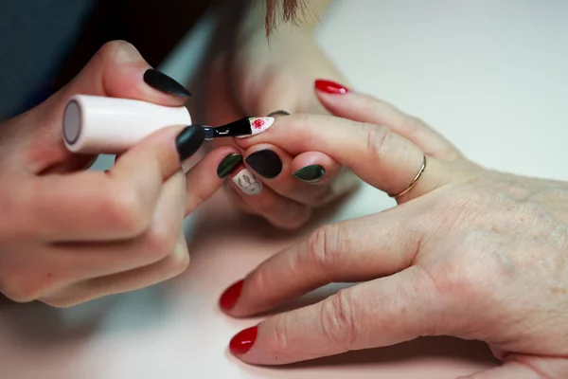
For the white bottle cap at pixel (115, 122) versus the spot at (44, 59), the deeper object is the spot at (44, 59).
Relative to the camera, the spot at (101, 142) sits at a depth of twenty-eight centimetres.
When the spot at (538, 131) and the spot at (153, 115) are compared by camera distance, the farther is the spot at (538, 131).
